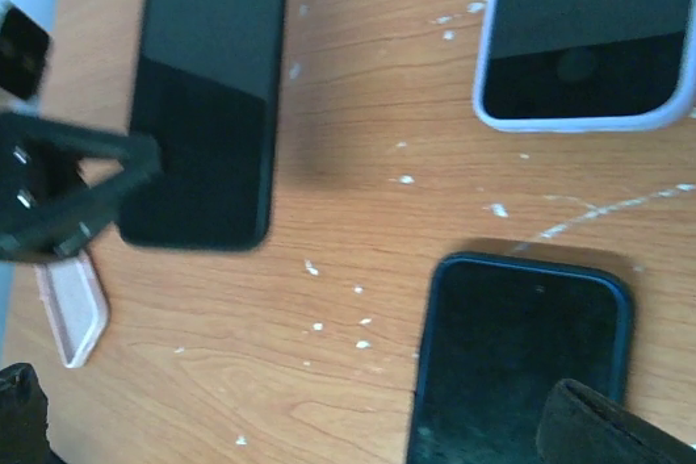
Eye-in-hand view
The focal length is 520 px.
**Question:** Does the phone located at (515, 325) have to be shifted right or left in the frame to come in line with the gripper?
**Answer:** Left.

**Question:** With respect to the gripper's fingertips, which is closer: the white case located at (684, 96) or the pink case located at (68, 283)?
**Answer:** The white case.

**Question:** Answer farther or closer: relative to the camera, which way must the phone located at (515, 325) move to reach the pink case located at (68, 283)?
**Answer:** Farther.

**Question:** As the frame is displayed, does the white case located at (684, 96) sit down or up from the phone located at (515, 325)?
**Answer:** Up.

